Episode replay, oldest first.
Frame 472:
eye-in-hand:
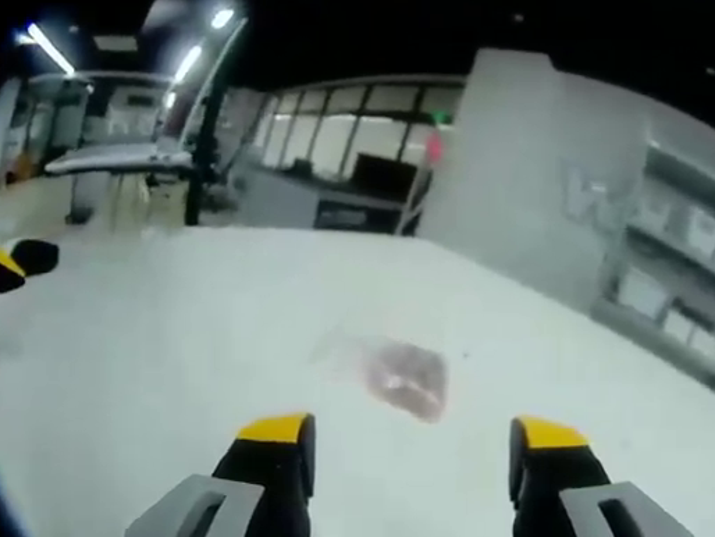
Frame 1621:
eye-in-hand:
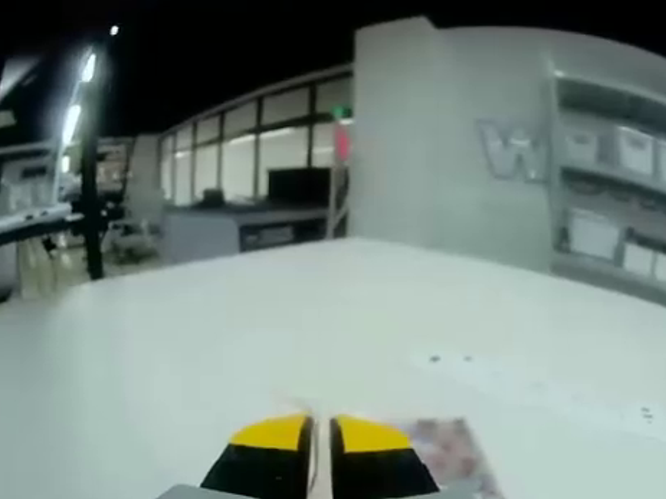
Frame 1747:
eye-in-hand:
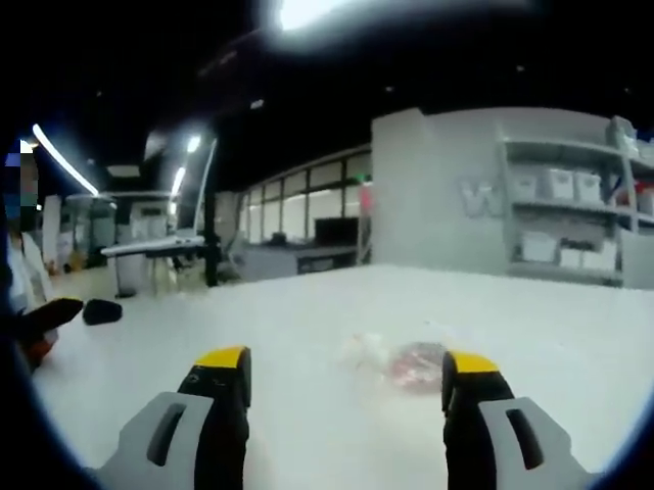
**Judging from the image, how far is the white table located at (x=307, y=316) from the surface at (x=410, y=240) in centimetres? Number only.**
253.3

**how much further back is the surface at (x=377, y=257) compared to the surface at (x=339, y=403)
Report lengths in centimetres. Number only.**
276.5

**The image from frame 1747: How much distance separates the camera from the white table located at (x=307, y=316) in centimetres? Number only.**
37.4

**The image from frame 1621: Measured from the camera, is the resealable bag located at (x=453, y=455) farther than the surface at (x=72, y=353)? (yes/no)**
no

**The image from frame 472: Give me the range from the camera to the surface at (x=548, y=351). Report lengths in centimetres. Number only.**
39.4

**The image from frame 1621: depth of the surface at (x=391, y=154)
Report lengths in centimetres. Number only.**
264.0

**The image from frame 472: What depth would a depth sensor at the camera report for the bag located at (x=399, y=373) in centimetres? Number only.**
25.1

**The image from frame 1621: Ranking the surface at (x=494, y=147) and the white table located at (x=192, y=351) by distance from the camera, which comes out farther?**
surface at (x=494, y=147)

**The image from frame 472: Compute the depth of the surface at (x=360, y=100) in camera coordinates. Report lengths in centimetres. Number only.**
387.0

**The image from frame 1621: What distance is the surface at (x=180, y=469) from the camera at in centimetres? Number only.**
12.1

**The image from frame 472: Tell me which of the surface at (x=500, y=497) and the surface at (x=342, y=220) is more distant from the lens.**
surface at (x=342, y=220)

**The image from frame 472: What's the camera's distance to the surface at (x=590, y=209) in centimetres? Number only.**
190.0

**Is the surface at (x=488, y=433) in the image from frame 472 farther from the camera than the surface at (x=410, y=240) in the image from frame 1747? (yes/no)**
no

